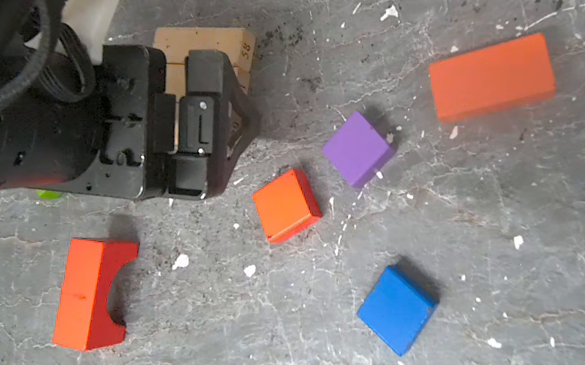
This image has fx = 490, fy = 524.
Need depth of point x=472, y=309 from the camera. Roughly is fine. ~24 cm
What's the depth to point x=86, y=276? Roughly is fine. ~33 cm
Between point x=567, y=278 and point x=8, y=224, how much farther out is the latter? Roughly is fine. ~20 cm
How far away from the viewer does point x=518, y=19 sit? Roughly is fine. ~24 cm
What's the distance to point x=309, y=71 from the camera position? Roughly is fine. ~30 cm
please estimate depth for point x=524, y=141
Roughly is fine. ~24 cm
